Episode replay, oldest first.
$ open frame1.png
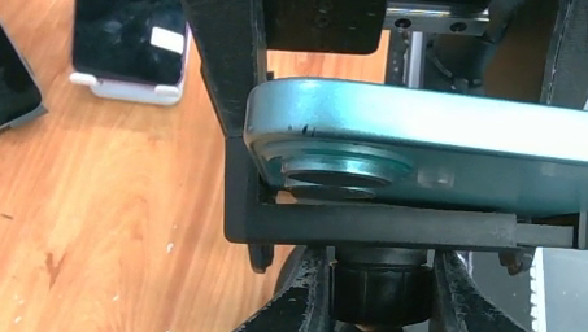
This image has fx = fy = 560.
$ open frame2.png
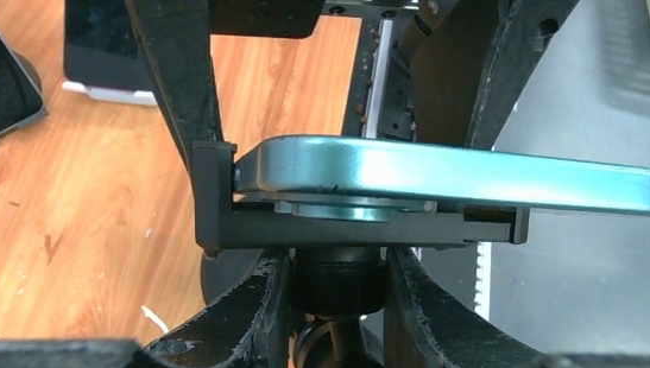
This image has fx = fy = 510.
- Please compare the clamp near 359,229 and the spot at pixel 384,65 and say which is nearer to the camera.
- the clamp near 359,229
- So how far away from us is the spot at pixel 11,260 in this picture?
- 38.9 cm
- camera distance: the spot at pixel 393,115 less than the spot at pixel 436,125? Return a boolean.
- false
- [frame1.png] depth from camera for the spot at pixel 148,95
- 42.8 cm
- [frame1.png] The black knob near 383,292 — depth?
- 12.5 cm
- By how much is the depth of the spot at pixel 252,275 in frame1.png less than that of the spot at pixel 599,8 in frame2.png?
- 21.8 cm
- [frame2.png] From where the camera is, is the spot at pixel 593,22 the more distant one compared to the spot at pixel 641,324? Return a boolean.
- true
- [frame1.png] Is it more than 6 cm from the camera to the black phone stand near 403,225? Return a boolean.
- true
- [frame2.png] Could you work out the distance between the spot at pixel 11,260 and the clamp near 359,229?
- 36.3 cm
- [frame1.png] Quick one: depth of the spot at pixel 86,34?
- 39.7 cm
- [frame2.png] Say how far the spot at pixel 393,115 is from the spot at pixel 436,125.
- 32.4 cm
